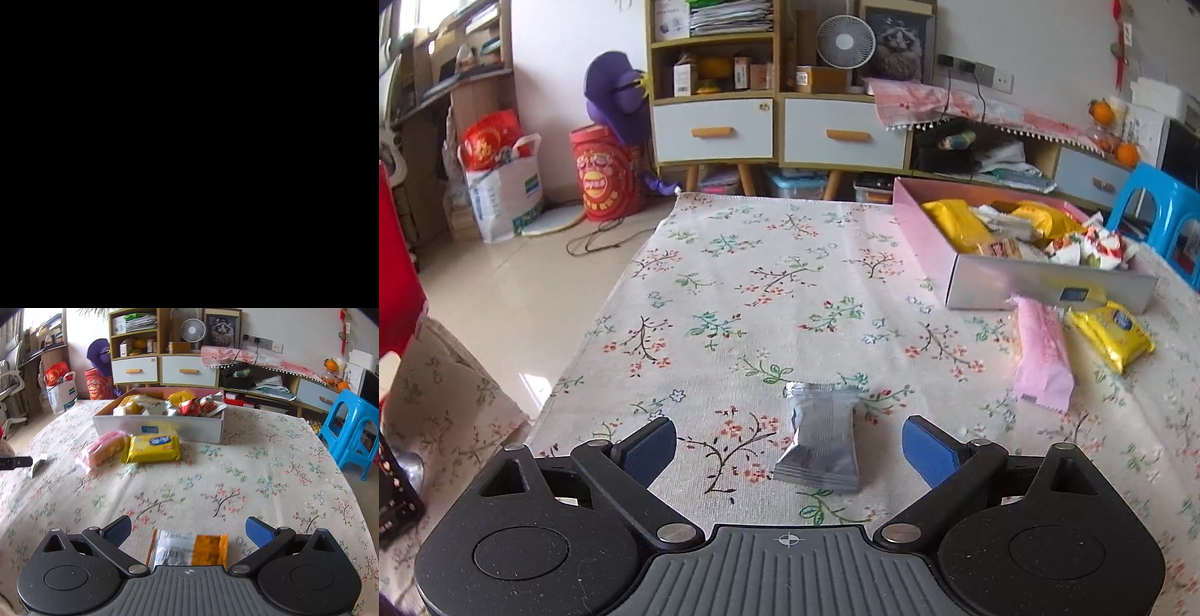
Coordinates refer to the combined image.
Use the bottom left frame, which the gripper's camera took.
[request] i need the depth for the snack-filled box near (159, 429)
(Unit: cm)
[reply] Around 29 cm
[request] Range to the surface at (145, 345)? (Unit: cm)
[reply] Around 102 cm
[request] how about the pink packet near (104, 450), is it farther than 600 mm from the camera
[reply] No
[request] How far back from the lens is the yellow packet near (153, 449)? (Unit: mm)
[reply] Around 249 mm
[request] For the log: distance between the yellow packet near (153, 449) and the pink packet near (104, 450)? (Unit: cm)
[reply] Around 9 cm
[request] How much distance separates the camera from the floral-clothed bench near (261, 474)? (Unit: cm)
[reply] Around 25 cm
